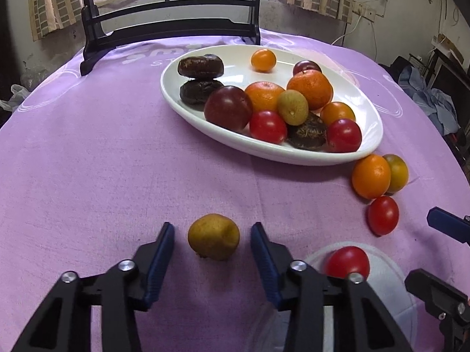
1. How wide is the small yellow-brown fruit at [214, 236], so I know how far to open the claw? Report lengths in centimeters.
2.9
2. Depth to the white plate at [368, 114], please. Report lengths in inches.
6.8
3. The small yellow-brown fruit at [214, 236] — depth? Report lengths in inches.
4.0
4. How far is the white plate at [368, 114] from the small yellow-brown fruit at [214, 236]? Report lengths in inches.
8.8
